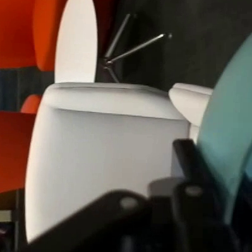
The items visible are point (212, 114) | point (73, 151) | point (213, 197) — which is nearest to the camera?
point (213, 197)

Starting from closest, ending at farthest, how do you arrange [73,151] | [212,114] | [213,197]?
[213,197], [212,114], [73,151]

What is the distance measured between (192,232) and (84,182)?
0.930 m

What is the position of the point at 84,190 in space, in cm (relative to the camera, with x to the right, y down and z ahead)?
(-9.1, 14.2, 102.0)

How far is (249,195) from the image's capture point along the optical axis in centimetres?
12.7

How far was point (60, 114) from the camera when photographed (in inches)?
40.03

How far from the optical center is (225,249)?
0.315ft

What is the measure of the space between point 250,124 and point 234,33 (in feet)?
5.622

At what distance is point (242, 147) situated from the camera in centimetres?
12.9

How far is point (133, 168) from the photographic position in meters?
1.046

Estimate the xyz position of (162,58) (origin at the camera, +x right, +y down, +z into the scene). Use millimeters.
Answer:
(175, -331, 2263)

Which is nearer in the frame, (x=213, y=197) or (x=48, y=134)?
(x=213, y=197)

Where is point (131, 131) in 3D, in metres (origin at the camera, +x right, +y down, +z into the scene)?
(0.011, 0.011, 1.039)

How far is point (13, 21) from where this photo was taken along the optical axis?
3094 millimetres

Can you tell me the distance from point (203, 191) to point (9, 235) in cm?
577.4

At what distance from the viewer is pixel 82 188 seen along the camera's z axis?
1019 mm

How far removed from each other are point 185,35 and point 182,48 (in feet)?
0.198

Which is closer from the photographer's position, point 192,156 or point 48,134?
point 192,156

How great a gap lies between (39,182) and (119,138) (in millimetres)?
198

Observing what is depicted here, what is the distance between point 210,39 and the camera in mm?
1903

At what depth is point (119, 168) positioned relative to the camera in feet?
3.405

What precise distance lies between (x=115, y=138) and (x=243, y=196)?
2.973ft
